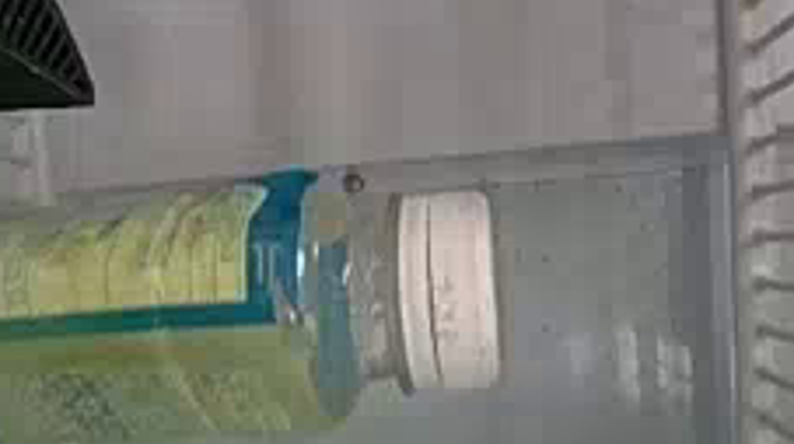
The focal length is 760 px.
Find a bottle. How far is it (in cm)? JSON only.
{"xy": [194, 316], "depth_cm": 13.8}
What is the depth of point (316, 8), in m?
0.303
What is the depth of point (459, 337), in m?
0.140
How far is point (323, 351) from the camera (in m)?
0.140
